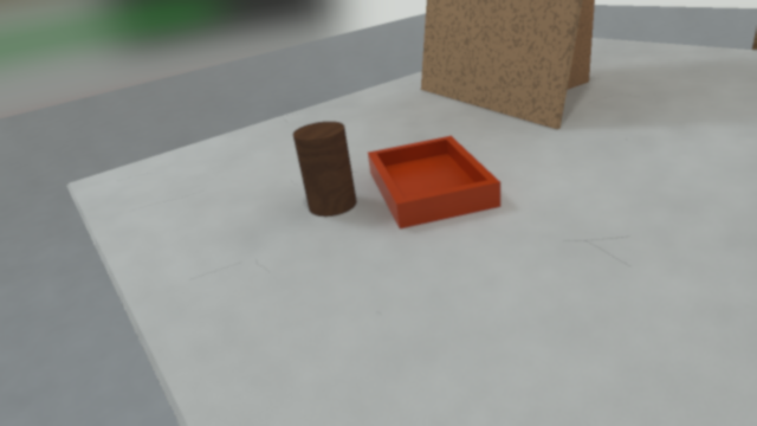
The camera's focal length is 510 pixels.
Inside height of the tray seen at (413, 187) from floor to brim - 1.0 cm
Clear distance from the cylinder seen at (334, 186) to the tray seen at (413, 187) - 1.5 cm
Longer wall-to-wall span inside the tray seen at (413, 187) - 6.6 cm
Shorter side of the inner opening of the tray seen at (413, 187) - 4.5 cm
